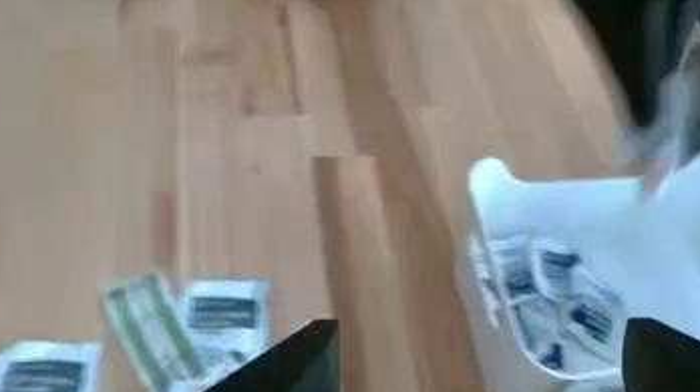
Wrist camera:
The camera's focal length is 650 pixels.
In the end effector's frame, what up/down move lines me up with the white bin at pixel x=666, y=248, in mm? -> down 119
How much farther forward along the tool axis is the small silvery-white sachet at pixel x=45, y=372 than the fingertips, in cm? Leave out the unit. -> 19.2
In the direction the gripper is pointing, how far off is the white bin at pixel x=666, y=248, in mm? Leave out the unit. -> 334
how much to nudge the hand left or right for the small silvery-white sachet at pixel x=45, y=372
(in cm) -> left 21.0
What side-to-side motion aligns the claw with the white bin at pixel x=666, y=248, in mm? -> right 158
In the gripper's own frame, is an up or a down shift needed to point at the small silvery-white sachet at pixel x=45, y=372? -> down
